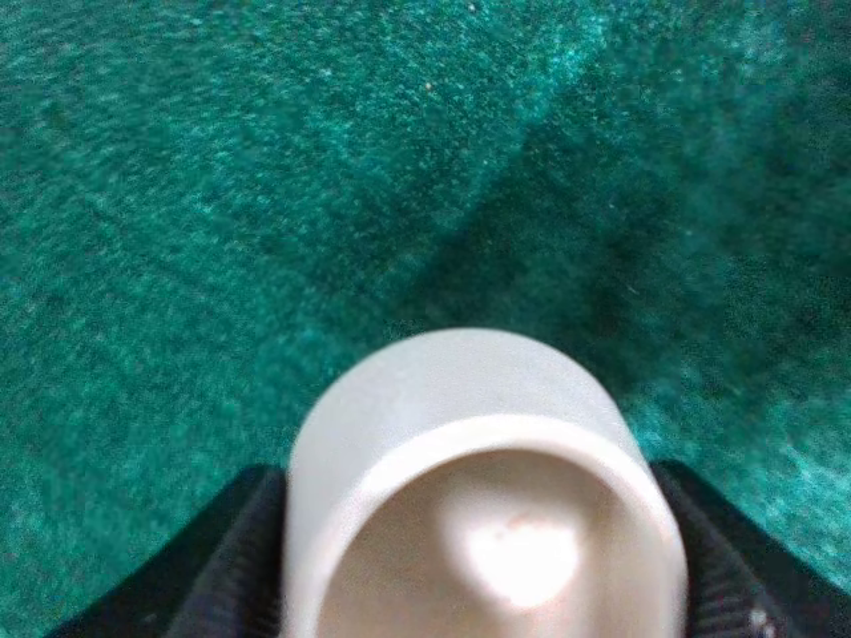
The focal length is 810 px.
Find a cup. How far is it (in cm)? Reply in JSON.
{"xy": [474, 497], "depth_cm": 11.7}
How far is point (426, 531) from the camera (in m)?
0.118
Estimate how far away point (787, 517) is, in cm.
19.4
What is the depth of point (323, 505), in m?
0.092
